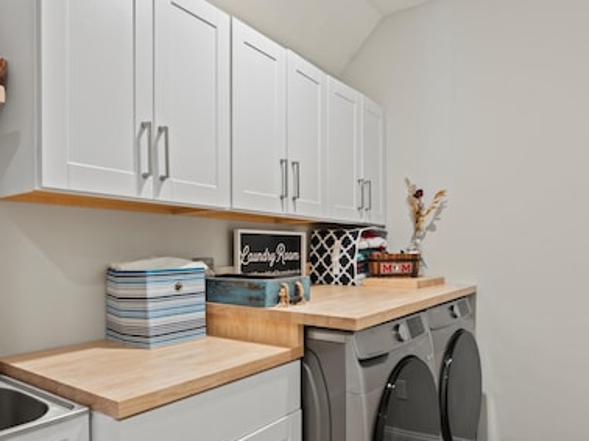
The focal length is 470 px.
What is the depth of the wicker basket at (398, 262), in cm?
276.1
